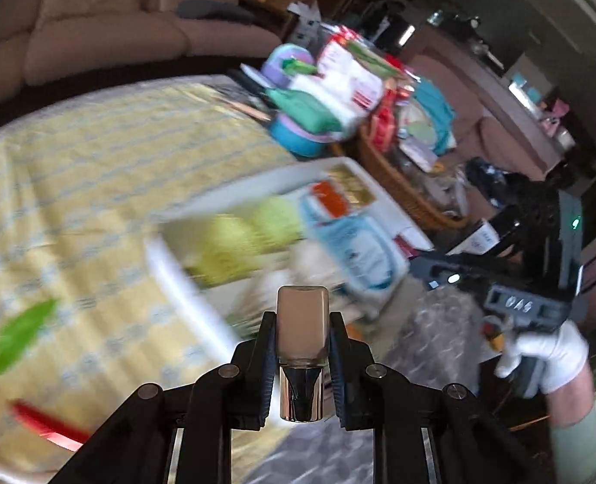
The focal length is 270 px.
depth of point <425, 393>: 0.07m
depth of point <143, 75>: 0.69m
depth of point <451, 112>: 1.23m
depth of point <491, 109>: 1.28m
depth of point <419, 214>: 0.49m
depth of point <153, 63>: 0.69m
